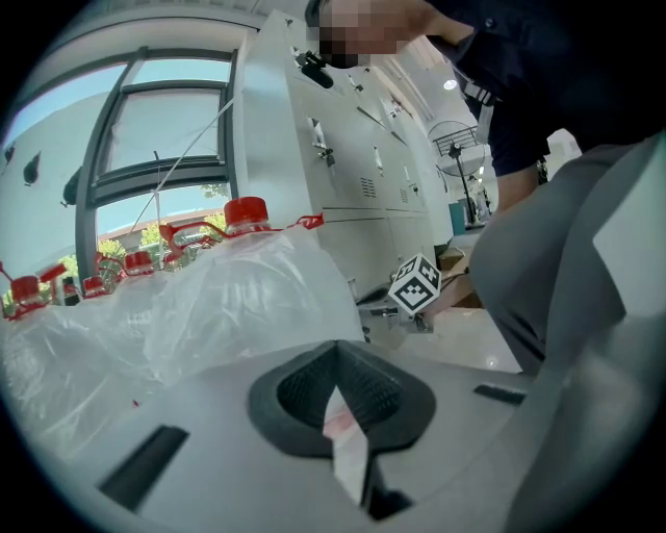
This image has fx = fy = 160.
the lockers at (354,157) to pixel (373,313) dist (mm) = 495
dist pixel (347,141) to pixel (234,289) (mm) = 572
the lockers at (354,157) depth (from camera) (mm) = 470
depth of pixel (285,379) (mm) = 62
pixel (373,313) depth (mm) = 343
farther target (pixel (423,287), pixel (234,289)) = pixel (423,287)
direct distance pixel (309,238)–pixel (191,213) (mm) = 919
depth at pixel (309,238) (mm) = 191
